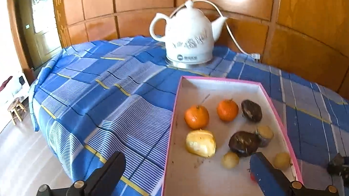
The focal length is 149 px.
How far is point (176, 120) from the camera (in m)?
0.260
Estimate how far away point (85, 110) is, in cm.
27.9
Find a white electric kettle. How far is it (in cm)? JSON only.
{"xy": [189, 41], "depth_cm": 37.5}
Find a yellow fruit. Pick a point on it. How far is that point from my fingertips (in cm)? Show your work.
Where the fingertips would meet: at (187, 147), depth ≈ 13.1 cm
Yellow fruit: at (200, 142), depth ≈ 20.5 cm
Ahead = object depth - fingertip depth = 20.5 - 13.1 = 7.4 cm
Right of the fingertips ≈ 1.9 cm
Down from the fingertips ≈ 1.3 cm
Total distance = √(ahead² + right² + down²) = √(7.4² + 1.9² + 1.3²) = 7.7 cm
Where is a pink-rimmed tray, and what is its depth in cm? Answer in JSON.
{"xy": [175, 109], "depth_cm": 25.6}
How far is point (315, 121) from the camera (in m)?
0.278
